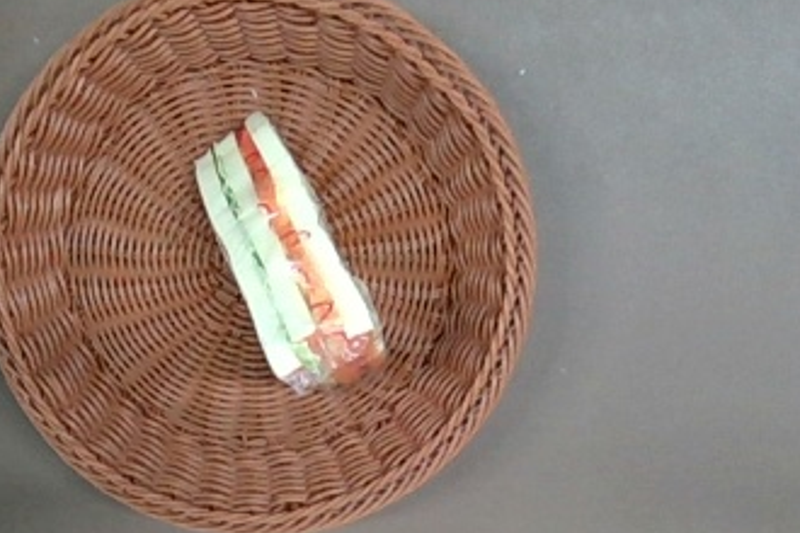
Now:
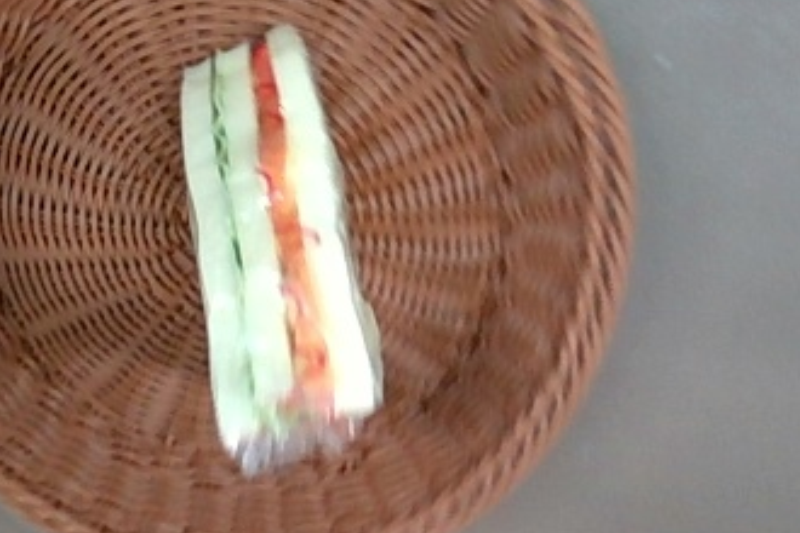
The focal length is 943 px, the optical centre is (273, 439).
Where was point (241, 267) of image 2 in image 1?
[262, 267]
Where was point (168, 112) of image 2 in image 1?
[190, 194]
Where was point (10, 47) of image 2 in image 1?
[74, 180]
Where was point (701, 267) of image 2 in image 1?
[600, 206]
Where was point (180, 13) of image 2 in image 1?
[183, 127]
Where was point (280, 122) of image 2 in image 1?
[266, 171]
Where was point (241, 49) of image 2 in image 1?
[229, 137]
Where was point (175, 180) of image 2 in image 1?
[205, 240]
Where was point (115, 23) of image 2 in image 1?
[141, 146]
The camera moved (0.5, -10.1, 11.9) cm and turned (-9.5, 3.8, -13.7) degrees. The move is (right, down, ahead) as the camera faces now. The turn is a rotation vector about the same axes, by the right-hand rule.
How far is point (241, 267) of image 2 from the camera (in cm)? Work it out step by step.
In image 1: (262, 267)
Lens distortion: small
With the camera's turn undone = (262, 267) rotated by (9.5, -3.8, 13.7) degrees = (260, 95)
Parallax in y = 95 − 267 = -172 px
Pixels from centre = 95 − 439 = -344 px
Depth = (focal length × move down − pixels from centre × move ahead) ÷ parallax = (943 × (-10.1) − (-344) × 11.9) ÷ (-172) = (-9524.3 − (-4093.6)) ÷ (-172) = -5430.7 ÷ (-172) = 31.6 cm
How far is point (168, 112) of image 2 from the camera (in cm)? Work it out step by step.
In image 1: (190, 194)
Lens distortion: small
With the camera's turn undone = (190, 194) rotated by (9.5, -3.8, 13.7) degrees = (204, -5)
Parallax in y = -5 − 112 = -117 px
Pixels from centre = -5 − 439 = -444 px
Depth = (focal length × move down − pixels from centre × move ahead) ÷ parallax = (943 × (-10.1) − (-444) × 11.9) ÷ (-117) = (-9524.3 − (-5283.6)) ÷ (-117) = -4240.7 ÷ (-117) = 36.2 cm
